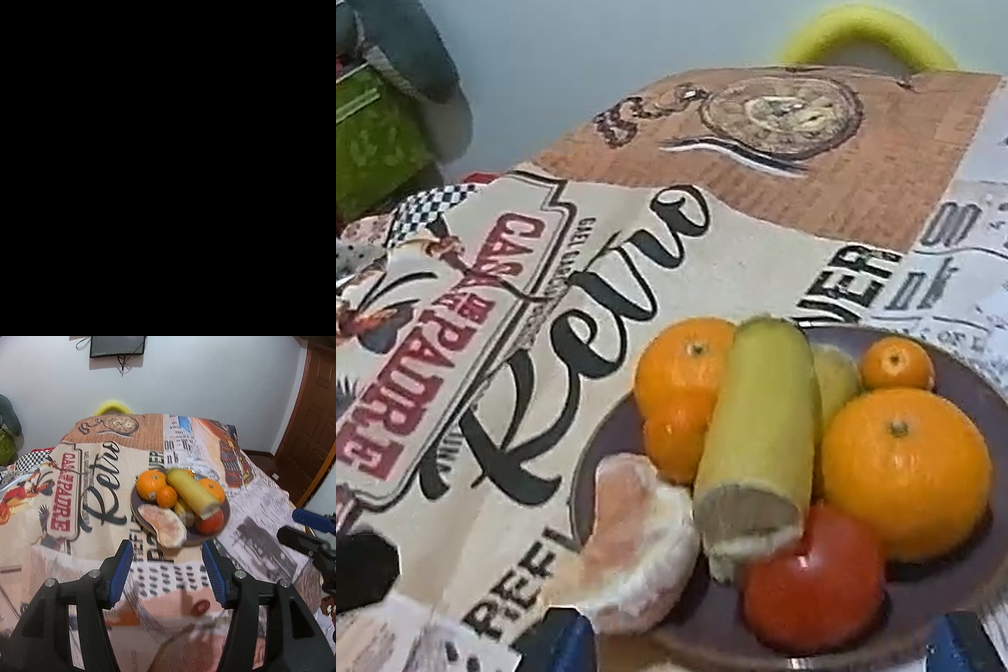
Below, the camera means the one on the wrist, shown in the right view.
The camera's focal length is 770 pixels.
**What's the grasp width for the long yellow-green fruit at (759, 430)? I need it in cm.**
3.6 cm

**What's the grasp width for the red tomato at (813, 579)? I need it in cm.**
5.1 cm

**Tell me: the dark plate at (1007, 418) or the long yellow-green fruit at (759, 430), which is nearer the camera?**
The long yellow-green fruit

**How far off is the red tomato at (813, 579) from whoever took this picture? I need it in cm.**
23.9 cm

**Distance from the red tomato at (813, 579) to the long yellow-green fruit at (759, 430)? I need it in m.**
0.050 m

